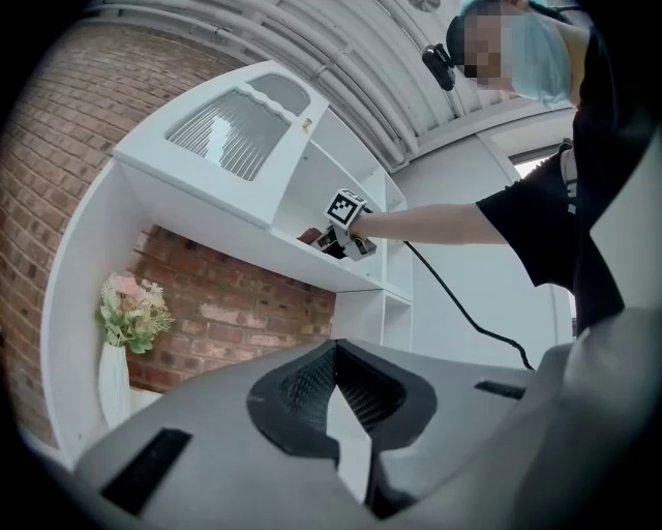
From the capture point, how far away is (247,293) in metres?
0.494

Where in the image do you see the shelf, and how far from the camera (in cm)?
[300,259], 36.8 cm

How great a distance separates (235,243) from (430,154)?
188.8 cm

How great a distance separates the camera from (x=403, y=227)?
303mm

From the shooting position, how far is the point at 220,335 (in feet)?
1.333

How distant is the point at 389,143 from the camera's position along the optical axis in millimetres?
1079

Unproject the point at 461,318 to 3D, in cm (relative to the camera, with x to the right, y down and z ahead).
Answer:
(79.6, 33.9, 76.8)

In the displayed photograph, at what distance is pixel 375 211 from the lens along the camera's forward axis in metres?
0.627

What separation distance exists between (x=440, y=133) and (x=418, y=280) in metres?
1.441

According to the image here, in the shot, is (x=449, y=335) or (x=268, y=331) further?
(x=449, y=335)

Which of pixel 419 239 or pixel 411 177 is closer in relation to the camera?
pixel 419 239

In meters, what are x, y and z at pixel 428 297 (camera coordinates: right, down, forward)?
(0.661, 0.236, 0.958)

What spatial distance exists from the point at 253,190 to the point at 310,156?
0.969 ft

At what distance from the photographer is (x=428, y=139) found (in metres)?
1.147

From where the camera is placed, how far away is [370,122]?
94.8 centimetres

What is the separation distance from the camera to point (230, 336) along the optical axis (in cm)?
42.5

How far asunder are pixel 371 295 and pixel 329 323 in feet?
0.976

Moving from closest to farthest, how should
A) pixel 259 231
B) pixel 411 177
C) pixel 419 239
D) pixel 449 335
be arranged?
pixel 259 231
pixel 419 239
pixel 449 335
pixel 411 177
